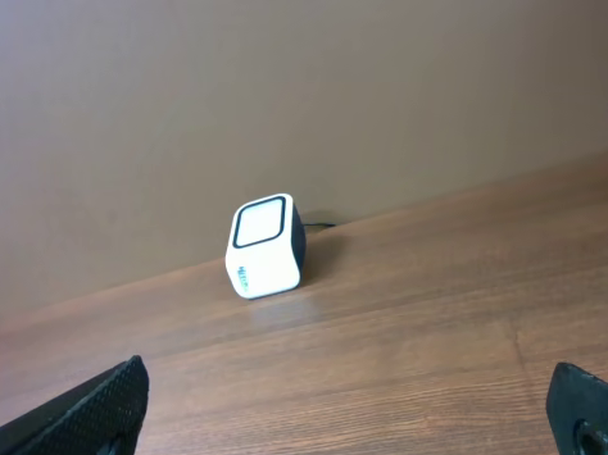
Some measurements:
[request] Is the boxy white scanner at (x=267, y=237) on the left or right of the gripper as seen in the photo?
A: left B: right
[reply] A
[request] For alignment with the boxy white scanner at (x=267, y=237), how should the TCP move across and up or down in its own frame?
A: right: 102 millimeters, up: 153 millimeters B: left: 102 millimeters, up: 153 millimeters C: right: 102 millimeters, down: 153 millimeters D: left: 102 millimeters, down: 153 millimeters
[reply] D
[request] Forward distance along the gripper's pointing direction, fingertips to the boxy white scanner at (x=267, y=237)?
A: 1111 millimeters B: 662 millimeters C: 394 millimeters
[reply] C
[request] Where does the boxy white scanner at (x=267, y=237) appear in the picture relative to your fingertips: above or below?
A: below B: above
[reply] B
